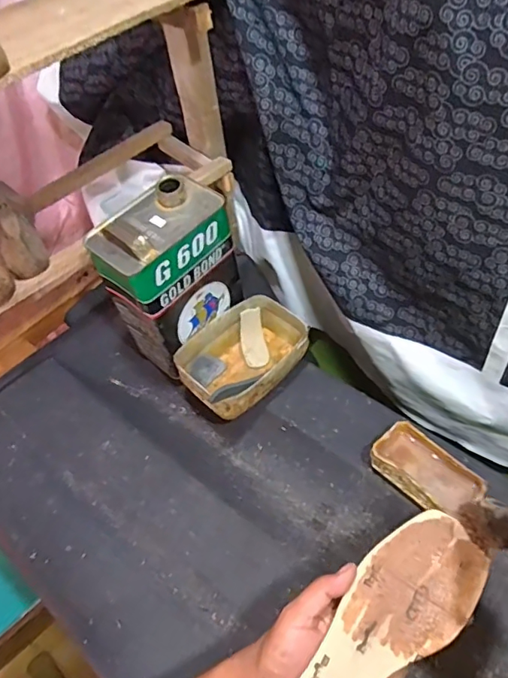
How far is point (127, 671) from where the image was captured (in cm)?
54.3

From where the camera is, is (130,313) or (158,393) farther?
(158,393)

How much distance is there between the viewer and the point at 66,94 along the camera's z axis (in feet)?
3.307

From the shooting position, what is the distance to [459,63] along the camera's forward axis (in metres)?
0.512

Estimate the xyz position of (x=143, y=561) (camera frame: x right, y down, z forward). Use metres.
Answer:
(-0.135, 0.270, 0.617)

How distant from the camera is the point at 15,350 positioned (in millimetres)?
868

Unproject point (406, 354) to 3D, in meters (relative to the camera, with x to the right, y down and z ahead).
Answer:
(0.260, 0.026, 0.863)

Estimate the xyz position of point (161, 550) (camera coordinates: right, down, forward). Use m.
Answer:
(-0.113, 0.259, 0.622)

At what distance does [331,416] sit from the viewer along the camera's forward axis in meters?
0.707

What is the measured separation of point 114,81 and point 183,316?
0.533 meters

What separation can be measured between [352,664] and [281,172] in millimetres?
645

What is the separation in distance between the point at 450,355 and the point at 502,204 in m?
0.295

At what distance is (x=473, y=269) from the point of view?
2.198 ft

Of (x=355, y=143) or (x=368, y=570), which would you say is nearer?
(x=368, y=570)

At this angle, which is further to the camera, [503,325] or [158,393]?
[158,393]

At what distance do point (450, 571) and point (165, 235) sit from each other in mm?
469

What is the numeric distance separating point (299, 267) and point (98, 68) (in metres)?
0.525

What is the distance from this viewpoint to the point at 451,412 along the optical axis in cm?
88.6

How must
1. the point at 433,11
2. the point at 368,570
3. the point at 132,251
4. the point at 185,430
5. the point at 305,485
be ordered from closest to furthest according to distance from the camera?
the point at 368,570 → the point at 433,11 → the point at 132,251 → the point at 305,485 → the point at 185,430

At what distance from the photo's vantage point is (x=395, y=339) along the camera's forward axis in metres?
0.861

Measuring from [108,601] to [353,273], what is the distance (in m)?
0.588

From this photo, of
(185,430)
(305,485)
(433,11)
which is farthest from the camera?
(185,430)

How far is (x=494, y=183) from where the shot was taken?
1.899ft
